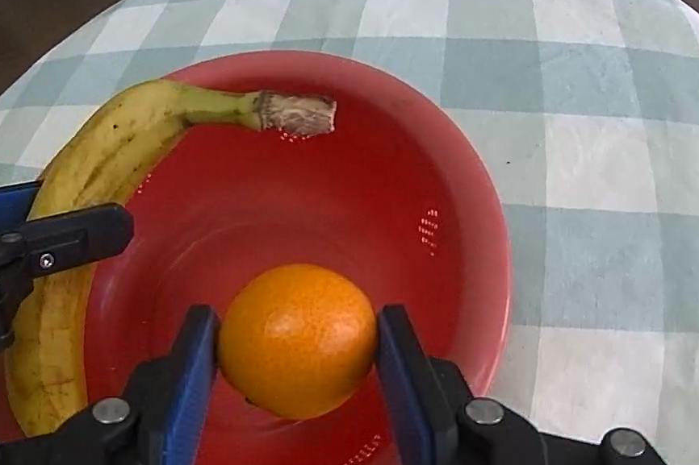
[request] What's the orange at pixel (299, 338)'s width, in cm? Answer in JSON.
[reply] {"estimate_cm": 3.6}
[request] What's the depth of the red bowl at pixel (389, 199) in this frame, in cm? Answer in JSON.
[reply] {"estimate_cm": 18.8}
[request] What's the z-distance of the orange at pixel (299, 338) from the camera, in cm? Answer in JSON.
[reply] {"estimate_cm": 10.5}
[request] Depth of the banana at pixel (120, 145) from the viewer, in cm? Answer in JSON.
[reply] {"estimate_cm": 16.4}
